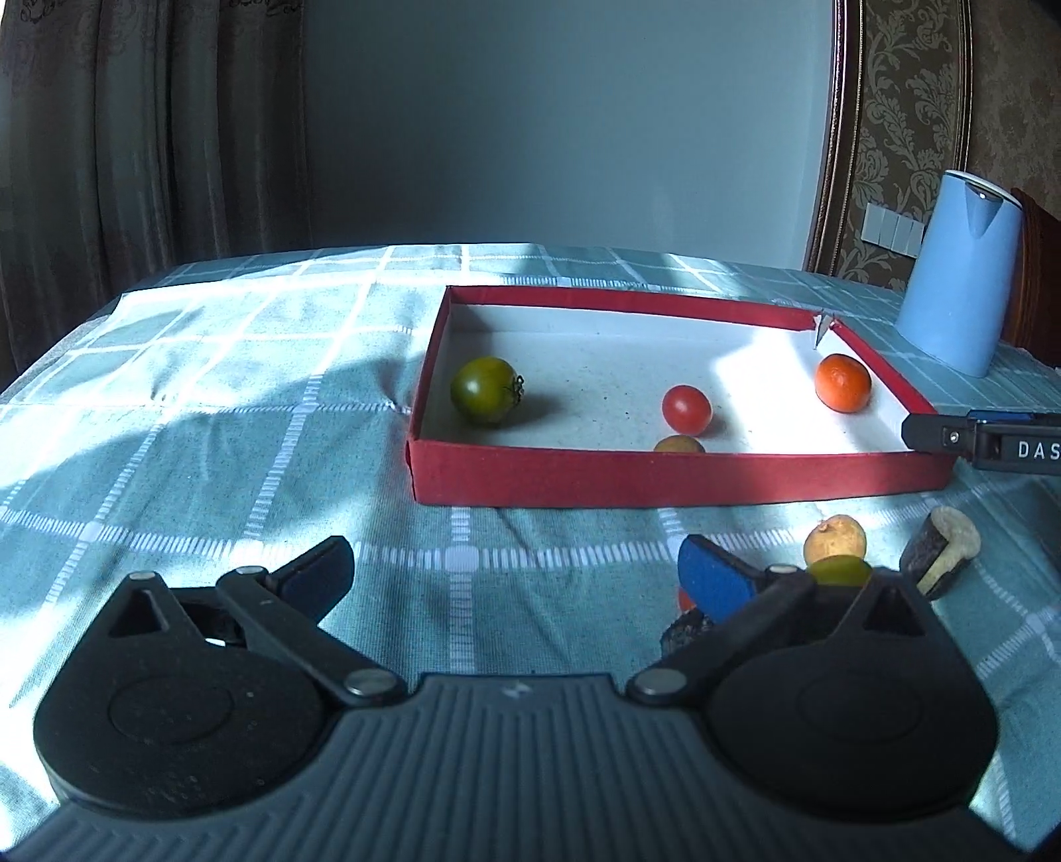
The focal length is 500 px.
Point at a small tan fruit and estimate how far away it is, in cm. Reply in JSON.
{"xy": [679, 444], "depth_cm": 20.9}
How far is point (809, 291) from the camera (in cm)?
55.5
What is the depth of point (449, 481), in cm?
19.6
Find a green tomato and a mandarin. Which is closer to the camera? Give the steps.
Green tomato: pixel (487, 390), depth ~ 23.9 cm
Mandarin: pixel (843, 381), depth ~ 27.7 cm
Comparison: 23.9 < 27.7
Answer: green tomato
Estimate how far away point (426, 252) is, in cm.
53.5
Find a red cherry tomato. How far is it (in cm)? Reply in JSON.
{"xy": [686, 408], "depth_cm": 24.4}
